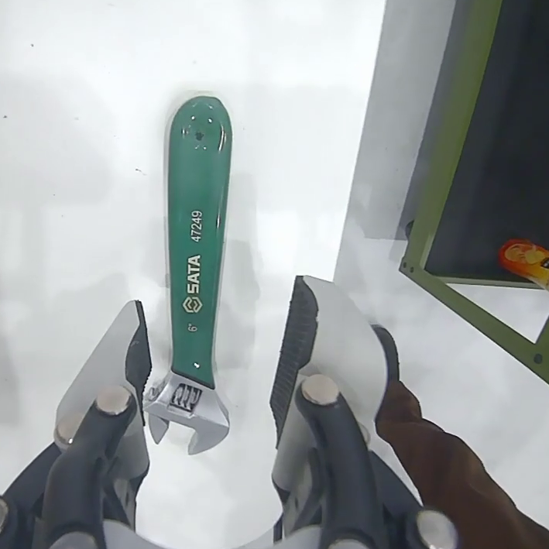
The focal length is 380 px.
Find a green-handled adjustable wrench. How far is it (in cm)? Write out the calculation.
Location: (184, 396)
Edge pixels: (186, 425), (189, 100)
Size in the image = √((189 − 186)² + (425 − 100)²) = 325 px
Physical size ≈ 13.3 cm
Depth = focal length × physical size ÷ size in the image = 380 × 13.3 ÷ 325 = 15.6 cm
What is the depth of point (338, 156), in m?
0.133
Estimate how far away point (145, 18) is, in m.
0.113
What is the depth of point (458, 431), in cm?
105.0
